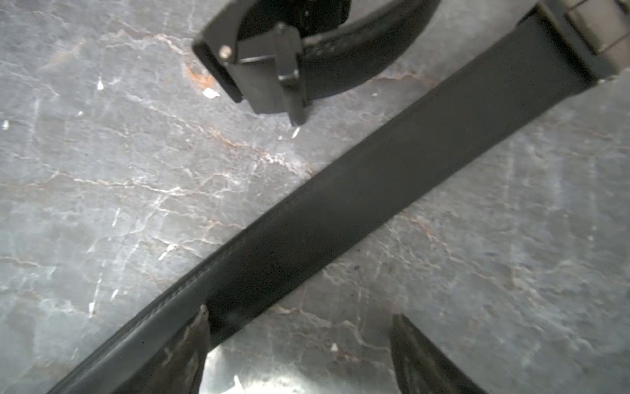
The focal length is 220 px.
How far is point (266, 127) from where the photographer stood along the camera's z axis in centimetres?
10.7

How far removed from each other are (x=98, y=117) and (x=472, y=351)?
20.2 centimetres

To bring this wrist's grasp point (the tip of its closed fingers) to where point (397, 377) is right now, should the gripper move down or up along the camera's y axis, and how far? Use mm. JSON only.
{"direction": "down", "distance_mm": 19}

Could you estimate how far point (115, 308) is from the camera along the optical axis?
0.334 ft

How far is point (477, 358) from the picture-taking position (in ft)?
0.311

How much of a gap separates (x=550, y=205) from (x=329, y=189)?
0.100 m

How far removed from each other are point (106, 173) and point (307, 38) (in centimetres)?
11.2

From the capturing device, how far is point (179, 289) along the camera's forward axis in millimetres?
100

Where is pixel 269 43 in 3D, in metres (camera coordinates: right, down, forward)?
(-0.011, -0.044, 0.067)

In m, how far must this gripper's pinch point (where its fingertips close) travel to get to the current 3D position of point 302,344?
0.010

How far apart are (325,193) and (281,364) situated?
2.85 inches

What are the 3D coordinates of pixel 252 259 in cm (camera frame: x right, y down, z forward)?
(-2.5, 2.6, 9.9)

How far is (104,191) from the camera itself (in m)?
0.107

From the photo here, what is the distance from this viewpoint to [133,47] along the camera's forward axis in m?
0.113

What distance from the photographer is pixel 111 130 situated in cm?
11.0

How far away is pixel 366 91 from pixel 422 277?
0.276ft

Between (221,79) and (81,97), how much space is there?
87 millimetres

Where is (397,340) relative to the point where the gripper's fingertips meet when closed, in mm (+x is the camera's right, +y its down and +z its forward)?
(37, 5, -3)

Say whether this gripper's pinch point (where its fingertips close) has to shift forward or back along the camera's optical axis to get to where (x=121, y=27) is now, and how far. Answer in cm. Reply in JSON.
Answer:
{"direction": "forward", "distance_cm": 1.9}

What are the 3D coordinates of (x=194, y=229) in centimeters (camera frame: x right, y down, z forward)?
(-5.3, 1.4, 10.4)

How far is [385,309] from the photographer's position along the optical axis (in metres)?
0.097

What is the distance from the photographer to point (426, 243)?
0.100 metres
